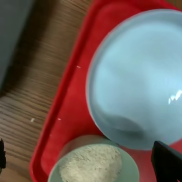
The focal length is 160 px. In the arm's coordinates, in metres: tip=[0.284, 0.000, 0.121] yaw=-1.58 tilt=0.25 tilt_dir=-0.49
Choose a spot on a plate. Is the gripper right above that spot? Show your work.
Plate: pixel (154, 76)
Spot straight below the gripper: (67, 94)
Offset right in the picture: about 0.123 m
Offset up in the picture: about 0.025 m
Picture right, in the arm's axes = (cos(yaw), sin(yaw)) = (cos(-1.58), sin(-1.58)) = (-0.009, -1.000)
Picture up, in the arm's axes = (-sin(yaw), cos(yaw)) = (1.000, -0.009)
Move = offset right * picture right + offset up * picture up = 0.123 * (-0.009, -1.000) + 0.025 * (1.000, -0.009) = (0.024, -0.123) m
Target = tip + move = (0.284, 0.000) + (0.024, -0.123) = (0.308, -0.123) m
Length of the move = sqrt(0.024^2 + (-0.123)^2) = 0.125 m
Lined up (within 0.02 m)? 0.125 >= 0.02, so no
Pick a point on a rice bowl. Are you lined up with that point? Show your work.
Rice bowl: pixel (91, 162)
Spot straight below the gripper: (67, 94)
Offset right in the picture: about 0.036 m
Offset up in the picture: about -0.104 m
Picture right, in the arm's axes = (cos(yaw), sin(yaw)) = (cos(-1.58), sin(-1.58)) = (-0.009, -1.000)
Picture up, in the arm's axes = (-sin(yaw), cos(yaw)) = (1.000, -0.009)
Move = offset right * picture right + offset up * picture up = 0.036 * (-0.009, -1.000) + (-0.104) * (1.000, -0.009) = (-0.104, -0.035) m
Target = tip + move = (0.284, 0.000) + (-0.104, -0.035) = (0.180, -0.035) m
Length of the move = sqrt((-0.104)^2 + (-0.035)^2) = 0.110 m
Lined up (within 0.02 m)? 0.110 >= 0.02, so no
